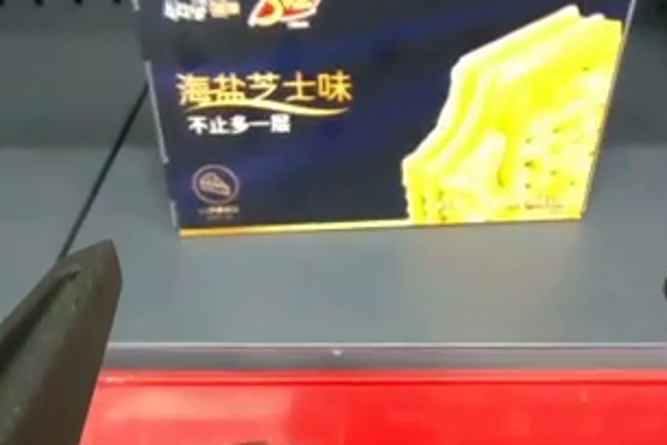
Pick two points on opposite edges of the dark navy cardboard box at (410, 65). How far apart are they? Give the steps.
Real span ≈ 15.8 cm
Opposite edges: (147, 77), (622, 57)
Apparent span = √((622 − 147)² + (77 − 57)²) = 475 px
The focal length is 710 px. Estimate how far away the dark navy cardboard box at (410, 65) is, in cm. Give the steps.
Depth = focal length × real span / apparent span = 710 × 15.8 / 475 = 23.6 cm
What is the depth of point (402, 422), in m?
0.23
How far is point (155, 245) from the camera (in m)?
0.27
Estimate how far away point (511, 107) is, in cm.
24.7
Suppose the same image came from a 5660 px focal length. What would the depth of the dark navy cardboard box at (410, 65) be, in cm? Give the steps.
Depth = focal length × real span / apparent span = 5660 × 15.8 / 475 = 188.3 cm
